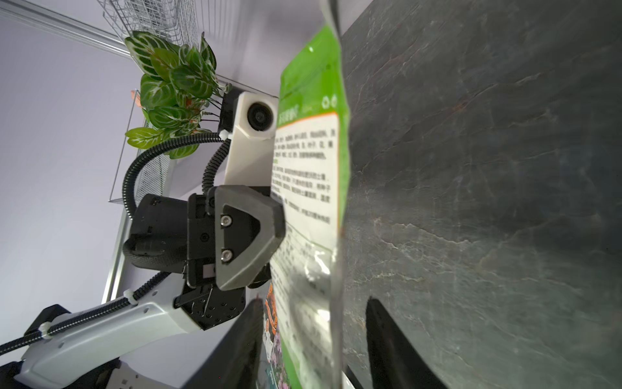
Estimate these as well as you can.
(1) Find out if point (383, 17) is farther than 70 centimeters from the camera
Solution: No.
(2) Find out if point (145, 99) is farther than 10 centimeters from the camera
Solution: Yes.
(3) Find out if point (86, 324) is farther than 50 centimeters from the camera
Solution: No.
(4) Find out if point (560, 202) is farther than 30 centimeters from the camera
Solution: No.
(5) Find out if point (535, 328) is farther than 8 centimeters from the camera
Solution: Yes.
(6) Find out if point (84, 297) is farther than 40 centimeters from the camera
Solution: Yes.
